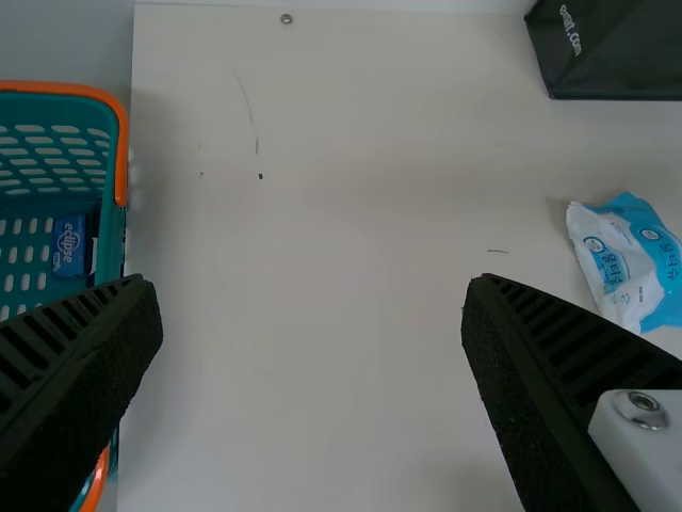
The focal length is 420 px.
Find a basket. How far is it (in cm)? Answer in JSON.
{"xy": [62, 130], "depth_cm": 41.5}
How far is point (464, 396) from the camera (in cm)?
38.2
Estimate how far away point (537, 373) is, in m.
0.079
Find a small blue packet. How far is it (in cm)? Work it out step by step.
Position in the image: (69, 239)
Opposite edges: (52, 246), (85, 246)
Size in pixels = 85 − 52 = 33 px
Actual size ≈ 3.9 cm
Depth = focal length × actual size / size in pixels = 420 × 3.9 / 33 = 49.6 cm
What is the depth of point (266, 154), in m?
0.432
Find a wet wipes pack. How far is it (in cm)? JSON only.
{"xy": [629, 253], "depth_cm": 38.5}
